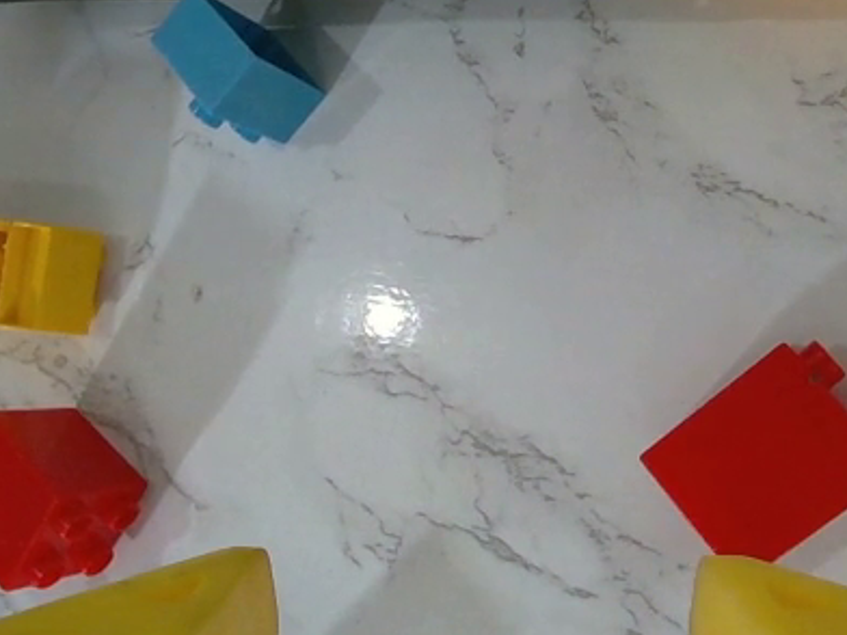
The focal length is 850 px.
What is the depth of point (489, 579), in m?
0.202
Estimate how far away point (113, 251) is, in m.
0.262
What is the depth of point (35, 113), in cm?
28.4
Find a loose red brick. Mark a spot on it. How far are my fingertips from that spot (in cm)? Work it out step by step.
Where the fingertips would meet: pixel (484, 596), depth ~ 9.3 cm
Loose red brick: pixel (772, 448), depth ~ 16.6 cm
Forward = object depth - fingertip depth = 16.6 - 9.3 = 7.3 cm
Right of the fingertips ~ 5.7 cm
Down from the fingertips ~ -0.1 cm
Total distance = sqrt(forward**2 + right**2 + down**2) = sqrt(7.3**2 + 5.7**2 + (-0.1)**2) = 9.3 cm
